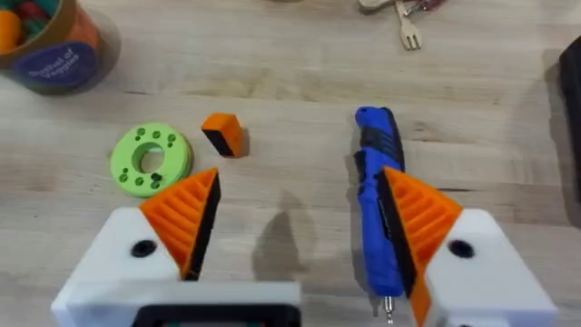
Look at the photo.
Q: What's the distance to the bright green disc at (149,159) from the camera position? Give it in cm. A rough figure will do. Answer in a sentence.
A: The range from the camera to the bright green disc at (149,159) is 40 cm.
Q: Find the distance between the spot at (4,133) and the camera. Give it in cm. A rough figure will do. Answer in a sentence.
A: The depth of the spot at (4,133) is 42 cm.
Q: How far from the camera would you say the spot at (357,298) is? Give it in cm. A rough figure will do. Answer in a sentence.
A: The spot at (357,298) sits 35 cm from the camera.
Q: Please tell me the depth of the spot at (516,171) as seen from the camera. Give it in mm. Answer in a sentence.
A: Looking through the camera, the spot at (516,171) is about 386 mm away.
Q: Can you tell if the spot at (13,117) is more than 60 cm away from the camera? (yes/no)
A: No
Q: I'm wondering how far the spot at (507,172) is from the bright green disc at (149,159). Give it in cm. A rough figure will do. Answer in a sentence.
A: A straight line from the bright green disc at (149,159) to the spot at (507,172) would be 42 cm long.
